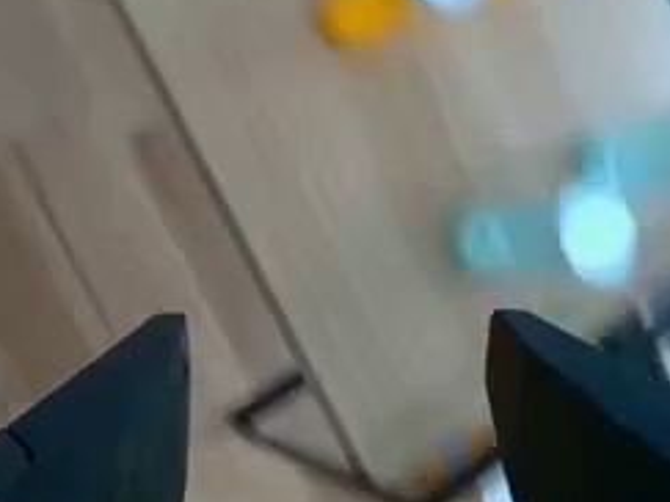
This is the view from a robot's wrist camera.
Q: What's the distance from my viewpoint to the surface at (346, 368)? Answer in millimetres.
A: ~283 mm
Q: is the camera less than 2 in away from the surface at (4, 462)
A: no
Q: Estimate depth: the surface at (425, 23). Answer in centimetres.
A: ~29.9 cm
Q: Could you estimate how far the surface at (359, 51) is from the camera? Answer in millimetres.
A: ~288 mm
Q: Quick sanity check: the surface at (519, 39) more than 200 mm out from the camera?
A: yes
